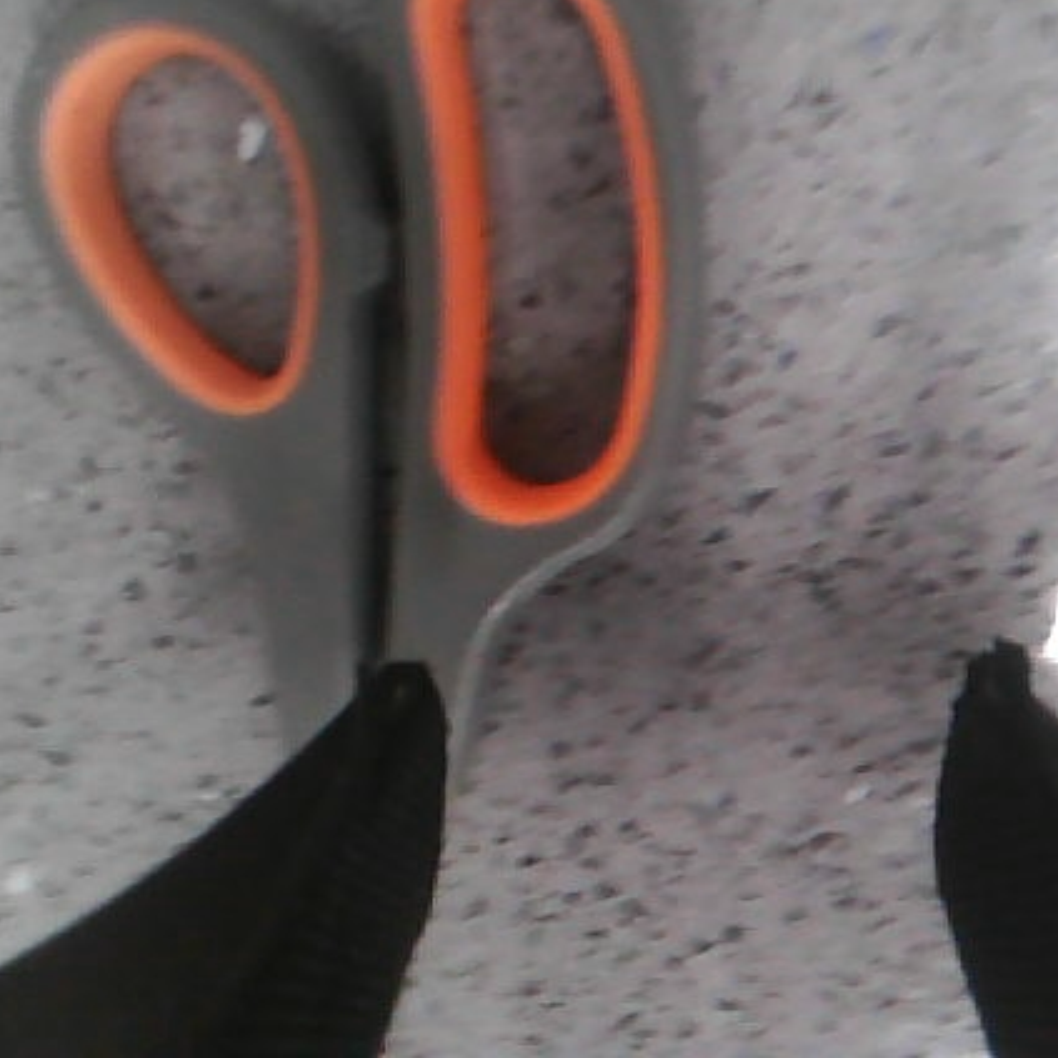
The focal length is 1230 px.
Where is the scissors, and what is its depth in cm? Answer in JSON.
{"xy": [393, 539], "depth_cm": 14.6}
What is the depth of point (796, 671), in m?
0.151
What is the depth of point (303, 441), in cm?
14.3
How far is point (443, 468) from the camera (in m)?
0.140
